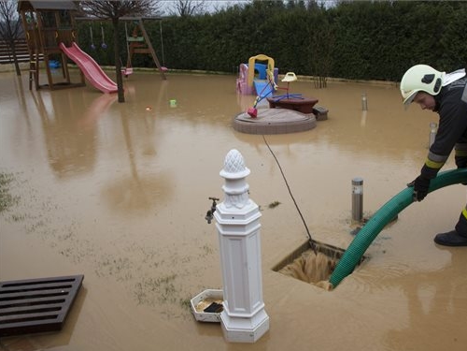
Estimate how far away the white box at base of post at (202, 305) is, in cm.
308.0
